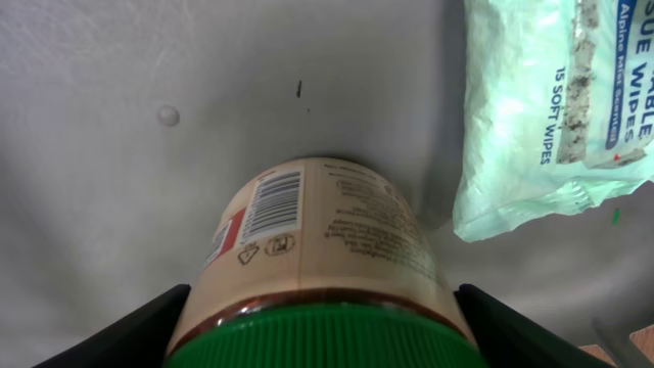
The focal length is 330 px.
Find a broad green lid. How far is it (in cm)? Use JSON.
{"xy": [314, 335], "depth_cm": 5.3}
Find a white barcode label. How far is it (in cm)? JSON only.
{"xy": [273, 215], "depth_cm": 8.0}
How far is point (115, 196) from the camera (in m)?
0.111
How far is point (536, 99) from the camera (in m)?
0.073
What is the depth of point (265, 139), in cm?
10.3
